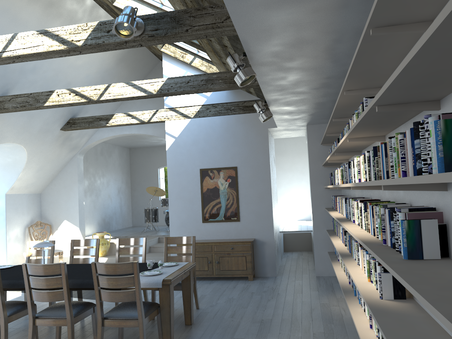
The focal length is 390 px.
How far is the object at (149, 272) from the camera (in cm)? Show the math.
Edges: (139, 274), (162, 271)
True size ~ 24.8 cm
Size in the image = sqrt((162 - 139)**2 + (274 - 271)**2) = 23 px
Distance = focal length * true size / size in the image = 390 * 24.8 / 23 = 420.5 cm
